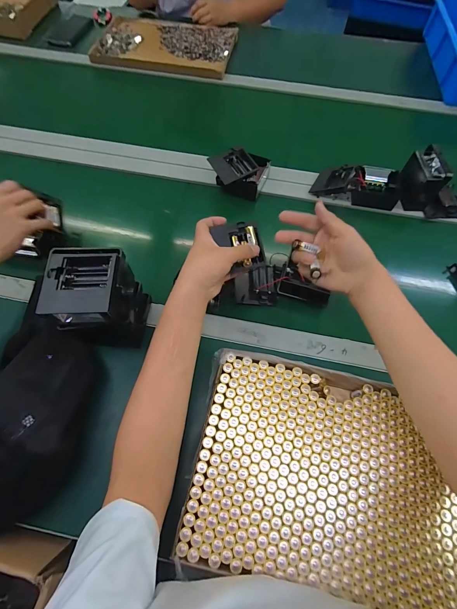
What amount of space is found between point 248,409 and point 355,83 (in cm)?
130.2

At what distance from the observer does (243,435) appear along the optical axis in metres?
0.395

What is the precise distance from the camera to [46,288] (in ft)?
1.208

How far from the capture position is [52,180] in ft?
2.688

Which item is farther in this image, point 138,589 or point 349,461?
point 349,461

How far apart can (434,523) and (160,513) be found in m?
0.326

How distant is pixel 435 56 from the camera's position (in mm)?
862

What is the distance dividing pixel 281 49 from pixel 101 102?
71.3 cm

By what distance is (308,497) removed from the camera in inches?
14.42

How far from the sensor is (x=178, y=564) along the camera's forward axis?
338mm

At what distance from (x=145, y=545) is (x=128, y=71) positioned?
1.156 metres

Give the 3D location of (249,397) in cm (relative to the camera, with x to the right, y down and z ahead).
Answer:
(2.9, 12.8, 41.3)

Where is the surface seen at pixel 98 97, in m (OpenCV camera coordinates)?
(-0.438, -0.697, 1.010)

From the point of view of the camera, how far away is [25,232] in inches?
17.95

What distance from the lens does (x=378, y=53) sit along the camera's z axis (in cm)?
104.5

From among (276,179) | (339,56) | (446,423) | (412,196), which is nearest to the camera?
(446,423)

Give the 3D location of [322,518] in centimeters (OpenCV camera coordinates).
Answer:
(11.2, 25.5, 35.7)

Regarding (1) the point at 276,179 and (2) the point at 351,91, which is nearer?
(1) the point at 276,179

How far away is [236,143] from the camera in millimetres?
1178

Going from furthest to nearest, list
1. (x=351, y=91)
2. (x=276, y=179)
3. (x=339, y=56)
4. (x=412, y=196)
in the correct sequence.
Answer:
(x=339, y=56), (x=351, y=91), (x=276, y=179), (x=412, y=196)

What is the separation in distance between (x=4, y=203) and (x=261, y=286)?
16.29 inches

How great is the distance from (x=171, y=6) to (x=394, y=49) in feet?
2.514

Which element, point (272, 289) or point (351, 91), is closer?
point (272, 289)
